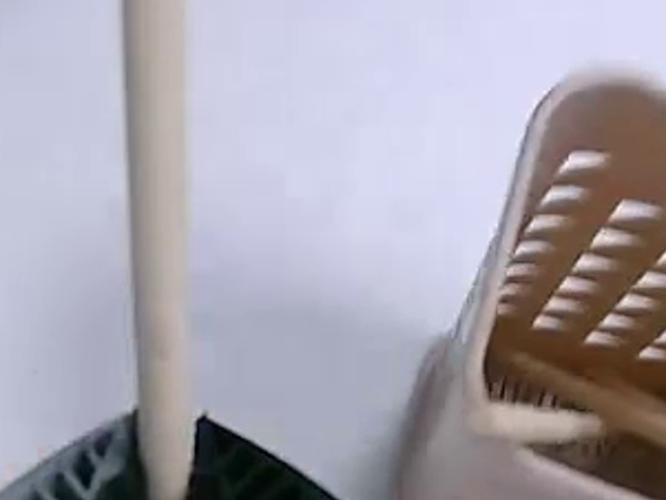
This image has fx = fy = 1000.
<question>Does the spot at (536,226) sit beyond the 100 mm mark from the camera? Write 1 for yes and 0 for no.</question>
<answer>1</answer>
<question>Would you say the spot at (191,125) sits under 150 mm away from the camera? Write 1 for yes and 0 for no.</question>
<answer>0</answer>
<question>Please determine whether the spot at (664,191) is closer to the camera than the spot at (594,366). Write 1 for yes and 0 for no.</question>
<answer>1</answer>
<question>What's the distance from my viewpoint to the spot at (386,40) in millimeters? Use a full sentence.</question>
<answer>The camera is separated from the spot at (386,40) by 367 mm.</answer>
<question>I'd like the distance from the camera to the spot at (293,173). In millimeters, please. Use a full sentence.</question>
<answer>The spot at (293,173) has a depth from the camera of 350 mm.</answer>
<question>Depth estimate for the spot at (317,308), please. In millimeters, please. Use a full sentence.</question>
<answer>From the viewpoint of this photo, the spot at (317,308) is 335 mm away.</answer>
